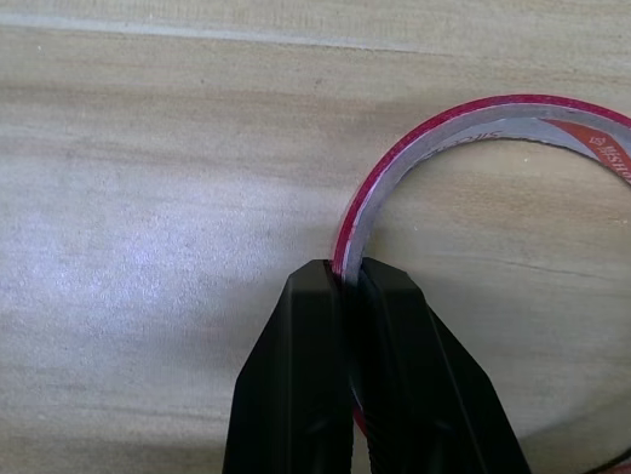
(1) Tell me the distance between the red tape at pixel 516,115 and point 177,81.
Solution: From the red tape at pixel 516,115 to point 177,81 it is 8.0 centimetres.
(2) Measure how far point 47,220 and point 80,258 are from each other.
Solution: The real-world distance between point 47,220 and point 80,258 is approximately 1.2 centimetres.
(3) So how far is point 612,169 from point 144,262?
Solution: The distance separating point 612,169 and point 144,262 is roughly 11.3 centimetres.
(4) Give me the direct distance from point 26,141 to point 500,285.
Solution: The distance from point 26,141 to point 500,285 is 11.7 centimetres.
(5) Depth estimate for point 612,169, please.
Solution: Relative to the camera, point 612,169 sits at a depth of 11.7 centimetres.
(6) Does the gap between the lens and point 26,141 exceed 9 centimetres? Return a boolean.
Solution: true
(7) Distance of the red tape at pixel 516,115 from the lens?
Solution: The red tape at pixel 516,115 has a depth from the camera of 10.8 centimetres.
(8) How far back from the lens is point 144,262?
Solution: From where the picture was taken, point 144,262 is about 10.8 centimetres away.
